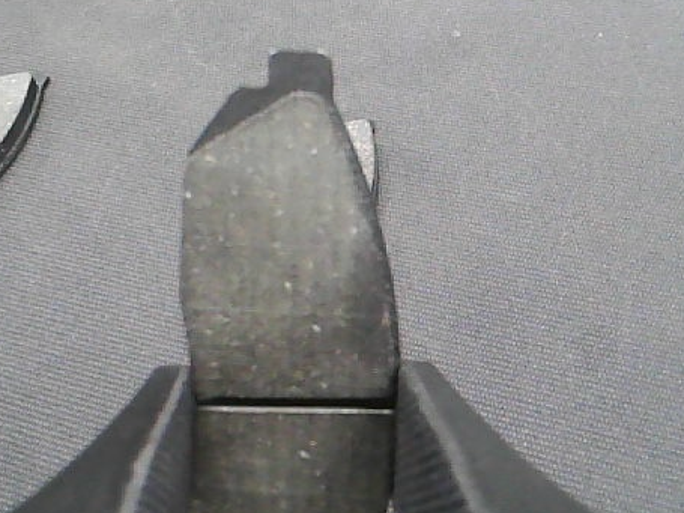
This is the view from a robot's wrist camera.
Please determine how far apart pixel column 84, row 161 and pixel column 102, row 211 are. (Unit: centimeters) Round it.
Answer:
Around 3 cm, point to point.
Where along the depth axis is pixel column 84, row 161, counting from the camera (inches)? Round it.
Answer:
I'd estimate 15 in.
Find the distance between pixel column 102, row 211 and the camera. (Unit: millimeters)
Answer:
Roughly 355 mm.
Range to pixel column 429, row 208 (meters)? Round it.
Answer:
That's 0.35 m.
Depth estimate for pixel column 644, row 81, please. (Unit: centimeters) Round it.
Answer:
Somewhere near 38 cm.
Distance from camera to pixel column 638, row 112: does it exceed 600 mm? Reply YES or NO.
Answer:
NO.
